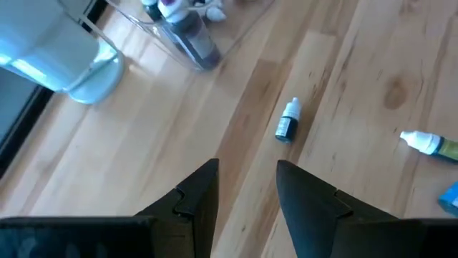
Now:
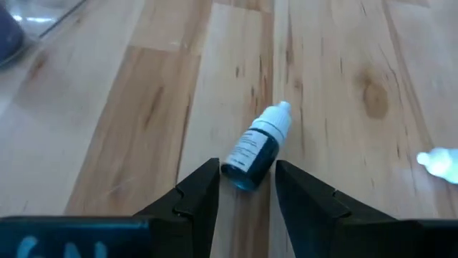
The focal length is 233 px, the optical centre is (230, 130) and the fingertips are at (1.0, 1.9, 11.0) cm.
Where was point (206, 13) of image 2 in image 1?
[301, 38]
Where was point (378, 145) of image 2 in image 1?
[382, 125]
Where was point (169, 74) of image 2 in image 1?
[274, 74]
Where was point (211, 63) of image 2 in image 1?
[296, 69]
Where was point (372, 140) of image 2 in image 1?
[380, 122]
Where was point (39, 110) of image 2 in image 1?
[222, 88]
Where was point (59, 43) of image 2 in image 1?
[231, 57]
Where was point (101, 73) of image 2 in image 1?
[245, 73]
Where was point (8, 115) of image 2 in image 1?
[212, 90]
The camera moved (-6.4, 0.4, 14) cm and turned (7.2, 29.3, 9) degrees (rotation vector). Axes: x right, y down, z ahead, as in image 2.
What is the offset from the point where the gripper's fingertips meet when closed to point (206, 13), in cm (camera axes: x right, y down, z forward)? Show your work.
In image 1: (301, 38)
Lens distortion: small
With the camera's turn undone = (301, 38) rotated by (-7.2, -29.3, -9) degrees = (166, 71)
Disparity in y = 71 - 13 = 58 px
Pixels from centre = 71 - 130 = -59 px
Depth = (focal length × move down - pixels from centre × move ahead) / disparity = (233 × 0.4 - (-59) × 14) / 58 = (93.2 - (-826)) / 58 = 919.2 / 58 = 15.8 cm
Right of the camera = (x - centre x) × depth / focal length = (206 - 230) × 15.8 / 233 = -1.6 cm
Down from the camera = (y - centre y) × depth / focal length = (13 - 130) × 15.8 / 233 = -7.9 cm
Offset = (right, down, depth) - fingertips = (-1.6, -7.9, 15.8) - (1.0, 1.9, 11.0) = (-2.6, -9.8, 4.8) cm
Would closing now pinch that exact spot? no
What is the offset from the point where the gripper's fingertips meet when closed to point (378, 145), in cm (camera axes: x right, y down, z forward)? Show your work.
In image 1: (382, 125)
Lens distortion: small
With the camera's turn undone = (382, 125) rotated by (-7.2, -29.3, -9) degrees = (246, 142)
Disparity in x = 246 - 378 = -132 px
Pixels from centre = 246 - 230 = 16 px
Depth = (focal length × move right - pixels from centre × move ahead) / disparity = (233 × (-6.4) - 16 × 14) / (-132) = (-1491.2 - 224) / (-132) = -1715.2 / (-132) = 13.0 cm
Right of the camera = (x - centre x) × depth / focal length = (378 - 230) × 13.0 / 233 = 8.3 cm
Down from the camera = (y - centre y) × depth / focal length = (145 - 130) × 13.0 / 233 = 0.8 cm
Offset = (right, down, depth) - fingertips = (8.3, 0.8, 13.0) - (1.0, 1.9, 11.0) = (7.3, -1.1, 2.0) cm
Would closing now pinch that exact spot? no
